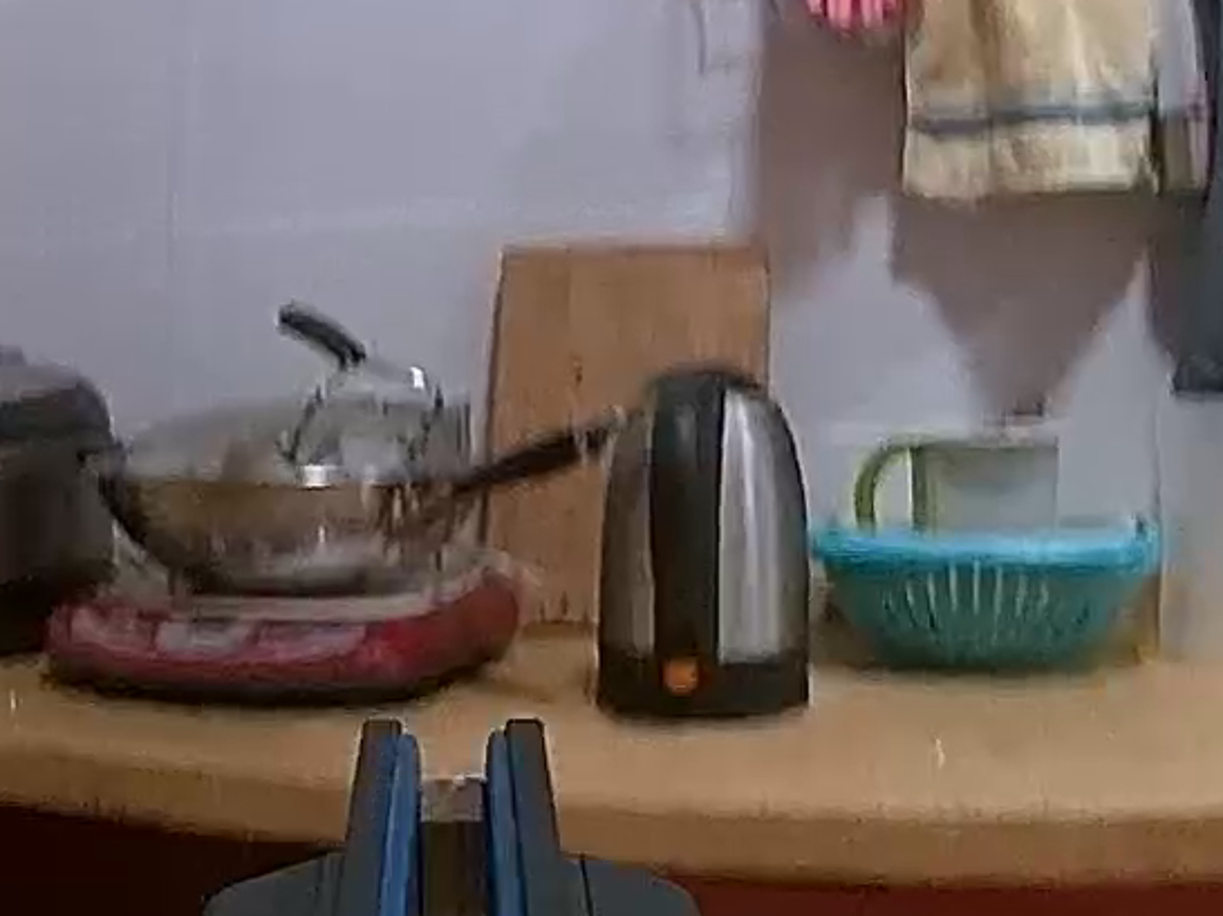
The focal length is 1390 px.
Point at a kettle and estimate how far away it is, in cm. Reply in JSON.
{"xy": [706, 549], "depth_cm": 86.5}
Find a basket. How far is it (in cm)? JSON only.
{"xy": [944, 601], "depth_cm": 96.3}
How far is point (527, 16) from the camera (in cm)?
131.6
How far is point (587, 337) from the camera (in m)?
1.27
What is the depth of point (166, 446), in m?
1.02
